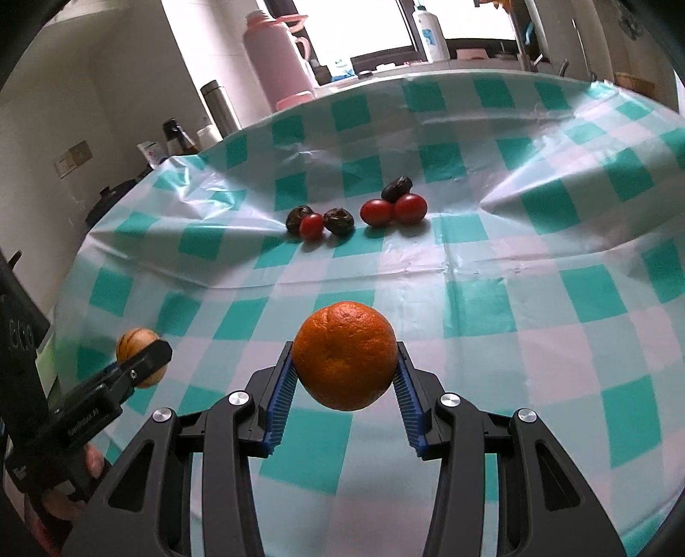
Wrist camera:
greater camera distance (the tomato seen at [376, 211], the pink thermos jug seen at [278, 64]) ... the pink thermos jug
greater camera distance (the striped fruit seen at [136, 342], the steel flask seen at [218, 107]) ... the steel flask
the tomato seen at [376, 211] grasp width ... 1.6 inches
